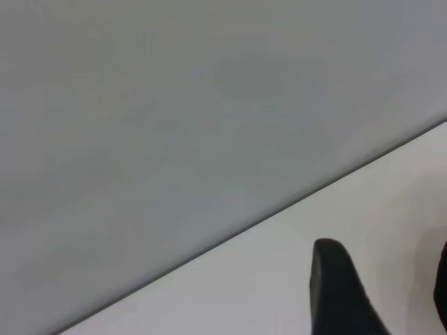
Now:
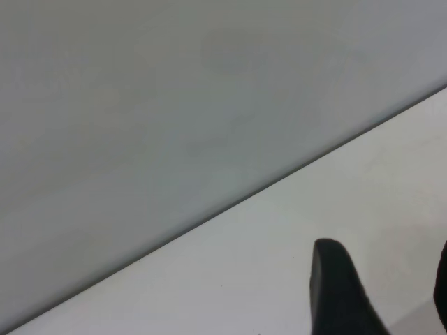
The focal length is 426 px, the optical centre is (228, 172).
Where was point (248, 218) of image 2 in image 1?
[254, 245]
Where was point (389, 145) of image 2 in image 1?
[390, 176]
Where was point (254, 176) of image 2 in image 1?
[261, 205]
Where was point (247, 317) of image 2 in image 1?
out of view
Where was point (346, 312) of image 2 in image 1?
on the gripper
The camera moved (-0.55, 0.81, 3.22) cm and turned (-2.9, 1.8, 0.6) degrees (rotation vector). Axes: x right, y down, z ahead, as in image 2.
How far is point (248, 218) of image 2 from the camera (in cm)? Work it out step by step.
In image 1: (254, 245)
Lens distortion: small
Corrected for the turn = (254, 245) rotated by (2.9, -1.8, -0.6) degrees = (241, 223)
Shift in x = 241 - 248 = -7 px, too small to triangulate
Depth by eye ≈ 45.2 cm
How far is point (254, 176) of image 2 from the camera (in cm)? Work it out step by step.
In image 1: (261, 205)
Lens distortion: small
Corrected for the turn = (261, 205) rotated by (2.9, -1.8, -0.6) degrees = (248, 183)
Shift in y = 183 - 176 = 7 px, too small to triangulate
Depth by eye ≈ 46.7 cm
